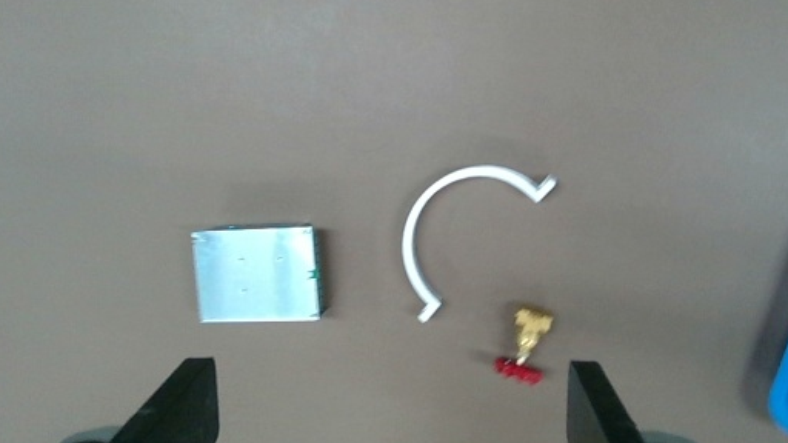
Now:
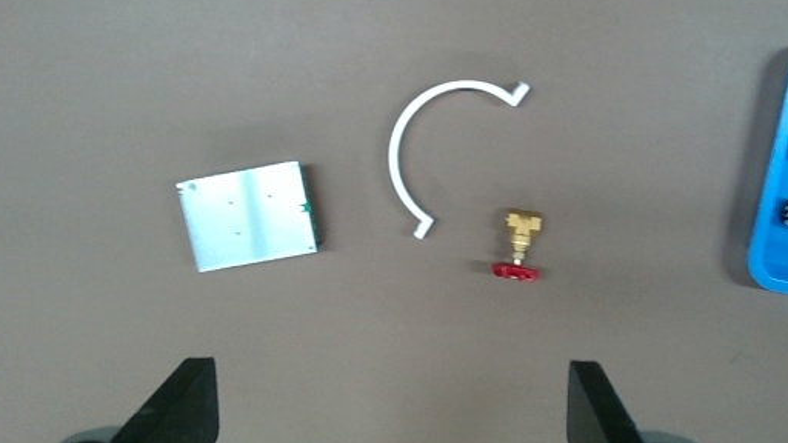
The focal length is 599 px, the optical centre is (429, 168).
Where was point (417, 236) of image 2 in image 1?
[423, 317]
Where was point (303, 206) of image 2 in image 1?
[312, 273]
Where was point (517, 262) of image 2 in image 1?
[521, 360]
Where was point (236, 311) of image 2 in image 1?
[232, 364]
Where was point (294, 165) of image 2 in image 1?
[308, 230]
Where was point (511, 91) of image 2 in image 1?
[537, 185]
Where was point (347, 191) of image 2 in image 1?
[358, 261]
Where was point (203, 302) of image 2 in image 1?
[202, 349]
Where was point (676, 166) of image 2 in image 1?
[702, 285]
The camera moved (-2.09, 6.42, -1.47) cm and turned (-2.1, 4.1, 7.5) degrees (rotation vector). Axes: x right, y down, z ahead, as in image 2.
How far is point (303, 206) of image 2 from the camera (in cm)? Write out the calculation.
Match in image 1: (312, 273)
Lens distortion: small
Without the rotation = (312, 273) rotated by (2.1, -4.1, -7.5) degrees = (281, 269)
Parallax in y = 269 − 206 = 63 px
Pixels from centre = 269 − 168 = 101 px
Depth = (focal length × move down − pixels from centre × move ahead) / parallax = (599 × 6.42 − 101 × (-1.47)) / 63 = (3845.58 − (-148.47)) / 63 = 3994.05 / 63 = 63.4 cm
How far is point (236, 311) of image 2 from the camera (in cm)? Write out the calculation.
Match in image 1: (232, 364)
Lens distortion: small
Without the rotation = (232, 364) rotated by (2.1, -4.1, -7.5) degrees = (213, 372)
Parallax in y = 372 − 311 = 61 px
Pixels from centre = 372 − 168 = 204 px
Depth = (focal length × move down − pixels from centre × move ahead) / parallax = (599 × 6.42 − 204 × (-1.47)) / 61 = (3845.58 − (-299.88)) / 61 = 4145.46 / 61 = 68.0 cm
